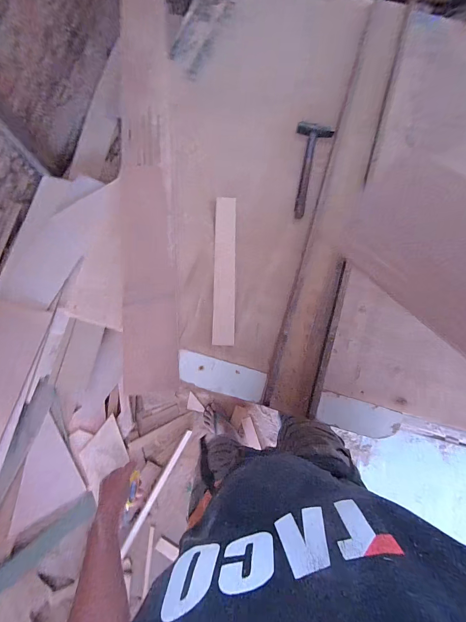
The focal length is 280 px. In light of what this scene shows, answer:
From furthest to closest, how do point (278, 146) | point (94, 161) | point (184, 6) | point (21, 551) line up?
point (94, 161) → point (21, 551) → point (184, 6) → point (278, 146)

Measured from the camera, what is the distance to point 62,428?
4.103 ft

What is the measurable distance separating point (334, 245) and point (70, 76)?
1707 mm

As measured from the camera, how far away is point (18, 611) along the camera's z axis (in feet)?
3.591

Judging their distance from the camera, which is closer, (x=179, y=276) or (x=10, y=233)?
(x=179, y=276)

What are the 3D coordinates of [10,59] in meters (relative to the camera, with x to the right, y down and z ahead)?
(-0.916, -1.030, 1.195)

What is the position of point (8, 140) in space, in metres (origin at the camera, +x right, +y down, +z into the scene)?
(-0.971, -0.733, 1.246)

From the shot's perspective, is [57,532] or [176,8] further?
[57,532]

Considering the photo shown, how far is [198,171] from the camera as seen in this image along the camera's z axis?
2.473 feet

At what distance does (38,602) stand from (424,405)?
5.413 feet

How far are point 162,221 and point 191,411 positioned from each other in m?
0.942

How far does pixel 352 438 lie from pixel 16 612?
152.6 centimetres

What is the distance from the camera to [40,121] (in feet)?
4.512

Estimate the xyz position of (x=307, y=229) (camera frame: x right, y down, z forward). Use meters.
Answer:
(0.188, -0.203, 0.709)

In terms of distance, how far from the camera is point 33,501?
3.869 ft

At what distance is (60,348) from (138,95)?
1041 mm

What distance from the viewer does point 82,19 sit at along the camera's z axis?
1.443m

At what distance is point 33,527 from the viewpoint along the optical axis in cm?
117.6

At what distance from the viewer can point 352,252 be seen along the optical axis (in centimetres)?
65.7

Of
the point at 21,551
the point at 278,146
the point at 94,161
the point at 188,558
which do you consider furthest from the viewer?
the point at 94,161

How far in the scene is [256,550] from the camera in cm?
24.4

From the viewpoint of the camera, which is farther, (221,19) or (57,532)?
(57,532)

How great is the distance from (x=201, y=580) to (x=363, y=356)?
55.6cm
